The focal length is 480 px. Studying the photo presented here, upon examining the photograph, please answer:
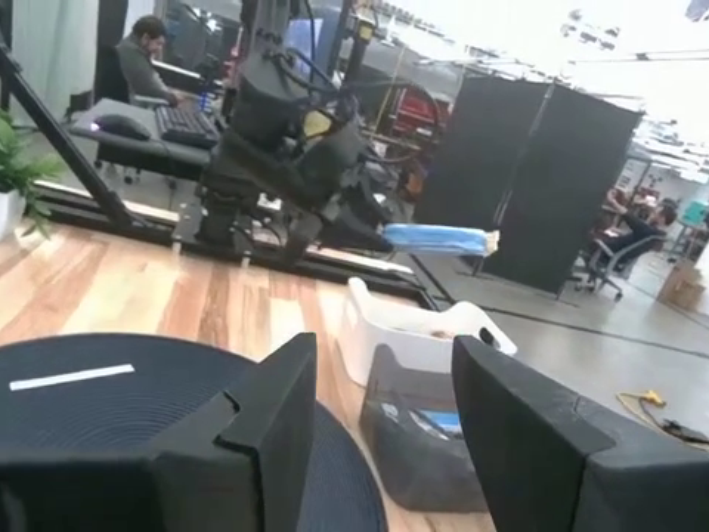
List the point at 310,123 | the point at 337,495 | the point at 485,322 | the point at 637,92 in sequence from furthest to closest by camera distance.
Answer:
the point at 637,92 > the point at 485,322 > the point at 310,123 > the point at 337,495

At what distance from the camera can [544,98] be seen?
372.7cm

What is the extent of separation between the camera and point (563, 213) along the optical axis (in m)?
4.007

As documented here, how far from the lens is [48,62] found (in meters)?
3.624

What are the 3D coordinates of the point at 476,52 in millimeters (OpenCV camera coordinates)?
(1148, -2014, 4582)

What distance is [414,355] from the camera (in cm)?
52.0

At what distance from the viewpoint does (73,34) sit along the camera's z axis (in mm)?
3667

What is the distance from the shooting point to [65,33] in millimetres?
3625

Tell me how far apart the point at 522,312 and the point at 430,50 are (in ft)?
8.506

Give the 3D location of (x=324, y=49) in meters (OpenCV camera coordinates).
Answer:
(-0.065, -0.463, 1.032)

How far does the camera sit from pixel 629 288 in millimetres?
5452

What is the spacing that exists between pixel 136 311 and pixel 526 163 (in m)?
3.806

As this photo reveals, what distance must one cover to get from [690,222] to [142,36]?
16.868ft

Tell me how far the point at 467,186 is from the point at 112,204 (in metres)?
3.937

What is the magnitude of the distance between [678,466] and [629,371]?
3793 millimetres

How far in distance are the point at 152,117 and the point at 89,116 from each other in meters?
0.240

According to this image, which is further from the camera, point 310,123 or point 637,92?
point 637,92

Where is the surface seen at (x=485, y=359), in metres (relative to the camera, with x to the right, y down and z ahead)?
(0.025, 0.018, 0.091)

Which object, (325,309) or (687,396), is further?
(687,396)

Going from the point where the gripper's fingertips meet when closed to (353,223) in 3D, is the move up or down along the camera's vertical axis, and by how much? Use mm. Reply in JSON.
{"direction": "up", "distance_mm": 64}

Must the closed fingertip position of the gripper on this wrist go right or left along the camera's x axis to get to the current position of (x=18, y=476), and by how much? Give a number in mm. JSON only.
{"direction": "left", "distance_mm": 32}

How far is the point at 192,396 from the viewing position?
43.0 cm

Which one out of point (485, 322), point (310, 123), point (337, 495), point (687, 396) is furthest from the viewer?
point (687, 396)

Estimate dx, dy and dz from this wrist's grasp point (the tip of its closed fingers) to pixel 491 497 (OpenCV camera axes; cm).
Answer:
(1.7, 2.2, -2.3)

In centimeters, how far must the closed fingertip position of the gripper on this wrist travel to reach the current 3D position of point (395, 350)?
41.2

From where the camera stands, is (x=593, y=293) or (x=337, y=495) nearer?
(x=337, y=495)

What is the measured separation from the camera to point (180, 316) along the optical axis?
55.6 cm
